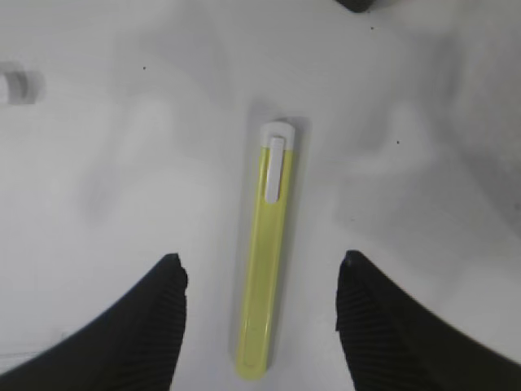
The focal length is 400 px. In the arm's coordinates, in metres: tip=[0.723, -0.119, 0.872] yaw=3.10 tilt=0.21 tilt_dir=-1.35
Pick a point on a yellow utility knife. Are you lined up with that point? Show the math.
Yellow utility knife: at (268, 261)
Where the gripper would land: (263, 205)
Offset right in the image ≈ 0.002 m
Offset up in the image ≈ -0.026 m
Image right, in the arm's axes = (cos(yaw), sin(yaw)) = (cos(3.10), sin(3.10)) = (-0.999, 0.042)
Image up, in the arm's axes = (-sin(yaw), cos(yaw)) = (-0.042, -0.999)
Move = offset right · image right + offset up · image up = 0.002 · (-0.999, 0.042) + (-0.026) · (-0.042, -0.999) = (-0.001, 0.026) m
Goal = tip + move = (0.723, -0.119) + (-0.001, 0.026) = (0.722, -0.093) m
Length of the move = √((-0.001)² + 0.026²) = 0.026 m
Lined up (within 0.02 m)? 0.026 ≥ 0.02, so no
